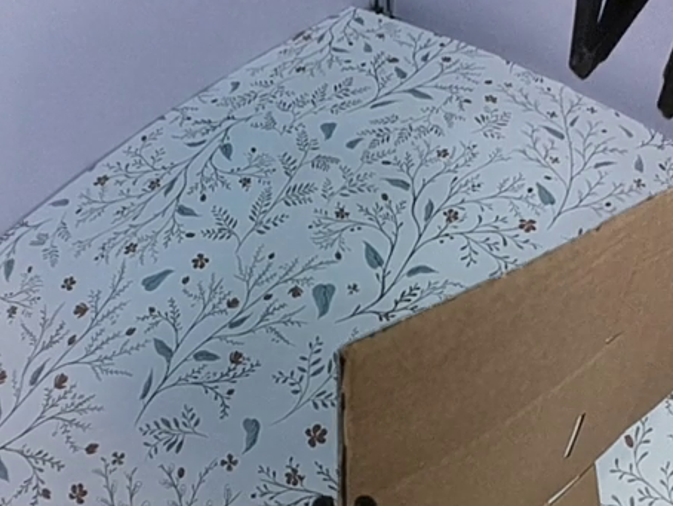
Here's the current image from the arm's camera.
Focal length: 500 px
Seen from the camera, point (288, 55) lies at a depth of 682 millimeters.
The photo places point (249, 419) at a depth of 369 millimeters.
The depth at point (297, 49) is 690 millimeters.
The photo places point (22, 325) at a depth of 431 millimeters.
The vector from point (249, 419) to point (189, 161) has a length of 314 millimeters.
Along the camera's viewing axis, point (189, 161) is 555 millimeters out.
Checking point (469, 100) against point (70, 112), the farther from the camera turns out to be point (469, 100).
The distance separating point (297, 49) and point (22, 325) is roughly 514 millimeters.
